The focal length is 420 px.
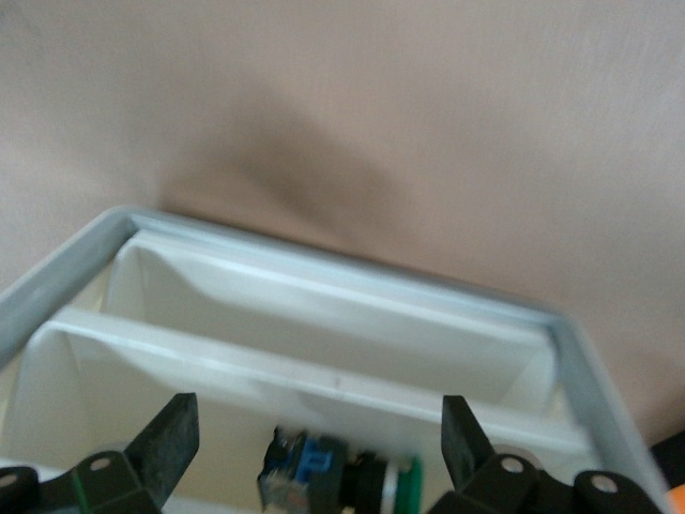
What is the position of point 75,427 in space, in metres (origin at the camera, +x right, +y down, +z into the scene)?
(-0.140, 0.086, 0.212)

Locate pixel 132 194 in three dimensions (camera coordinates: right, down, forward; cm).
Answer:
(-13.1, -4.1, 25.2)

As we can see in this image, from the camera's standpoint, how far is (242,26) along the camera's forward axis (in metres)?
0.190

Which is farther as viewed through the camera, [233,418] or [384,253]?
[384,253]

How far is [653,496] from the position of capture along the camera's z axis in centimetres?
16.0

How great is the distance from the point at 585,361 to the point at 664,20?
0.517 feet

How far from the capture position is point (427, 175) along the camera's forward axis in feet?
0.710

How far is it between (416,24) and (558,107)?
0.075m

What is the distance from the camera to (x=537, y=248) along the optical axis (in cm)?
23.0

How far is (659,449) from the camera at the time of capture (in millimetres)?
305

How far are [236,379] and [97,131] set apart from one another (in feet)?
0.533

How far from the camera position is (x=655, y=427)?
296mm

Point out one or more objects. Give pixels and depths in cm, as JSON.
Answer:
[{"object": "drawer", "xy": [321, 321], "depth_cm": 25.2}]

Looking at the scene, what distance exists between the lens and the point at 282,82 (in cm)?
20.2

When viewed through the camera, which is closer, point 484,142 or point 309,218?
point 484,142

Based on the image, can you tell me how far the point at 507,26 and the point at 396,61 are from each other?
48mm

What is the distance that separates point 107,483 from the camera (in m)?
0.096

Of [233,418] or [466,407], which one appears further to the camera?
[233,418]
